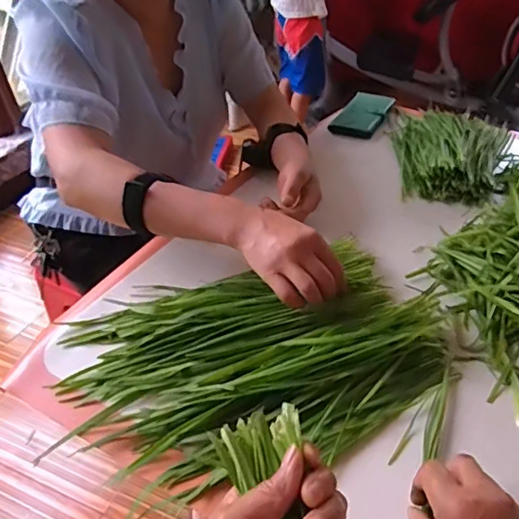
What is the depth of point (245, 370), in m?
0.495
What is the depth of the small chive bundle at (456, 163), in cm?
83.2
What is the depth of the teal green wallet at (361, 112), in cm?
94.3
